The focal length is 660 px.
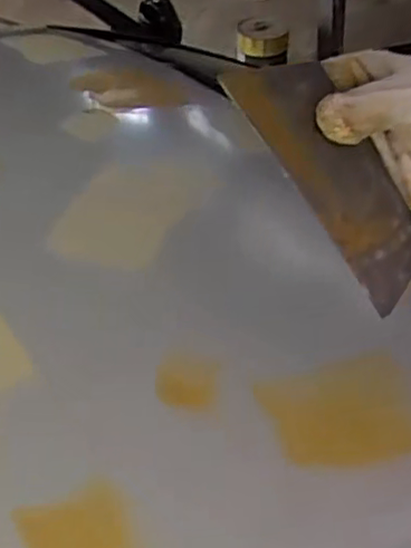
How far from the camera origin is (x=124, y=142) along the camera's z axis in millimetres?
843

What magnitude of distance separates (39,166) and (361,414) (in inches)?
19.98

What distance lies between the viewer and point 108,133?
83.5 centimetres

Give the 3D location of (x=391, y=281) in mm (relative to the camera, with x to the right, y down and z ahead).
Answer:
(100, 4, 350)

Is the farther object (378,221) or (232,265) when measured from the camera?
(232,265)

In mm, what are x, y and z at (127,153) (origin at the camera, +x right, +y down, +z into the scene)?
(-96, -148, 844)

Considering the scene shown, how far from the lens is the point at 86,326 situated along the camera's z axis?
555mm

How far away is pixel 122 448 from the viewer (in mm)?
456

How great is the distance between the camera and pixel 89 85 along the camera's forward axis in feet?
2.946

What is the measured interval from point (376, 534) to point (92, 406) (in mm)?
224

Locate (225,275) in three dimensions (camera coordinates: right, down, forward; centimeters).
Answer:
(1.8, 0.2, 60.4)

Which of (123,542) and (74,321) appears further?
(74,321)

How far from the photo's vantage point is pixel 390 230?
0.359m

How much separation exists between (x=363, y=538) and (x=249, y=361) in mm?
174

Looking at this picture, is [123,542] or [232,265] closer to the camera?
[123,542]

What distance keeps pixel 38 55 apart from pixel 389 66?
772 mm

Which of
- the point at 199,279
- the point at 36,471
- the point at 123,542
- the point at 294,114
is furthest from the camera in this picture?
the point at 199,279

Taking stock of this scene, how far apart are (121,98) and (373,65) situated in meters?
0.579

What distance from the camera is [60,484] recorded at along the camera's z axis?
0.443 meters

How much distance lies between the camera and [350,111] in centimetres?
33.7

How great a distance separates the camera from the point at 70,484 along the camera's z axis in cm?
44.3

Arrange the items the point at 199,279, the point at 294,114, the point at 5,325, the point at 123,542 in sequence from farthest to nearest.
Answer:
1. the point at 199,279
2. the point at 5,325
3. the point at 123,542
4. the point at 294,114

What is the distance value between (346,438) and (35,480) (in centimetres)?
23.6
